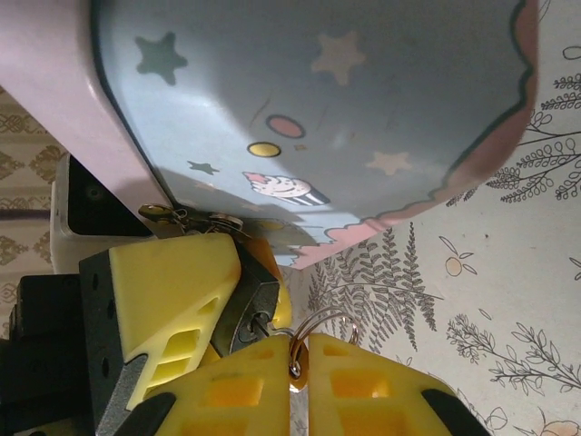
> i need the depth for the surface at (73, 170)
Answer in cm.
15.6cm
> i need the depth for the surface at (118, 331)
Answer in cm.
9.7cm
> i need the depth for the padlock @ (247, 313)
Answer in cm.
10.2cm
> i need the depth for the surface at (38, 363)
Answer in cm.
12.3cm
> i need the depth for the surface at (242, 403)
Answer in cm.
6.8cm
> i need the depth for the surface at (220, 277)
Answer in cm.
9.9cm
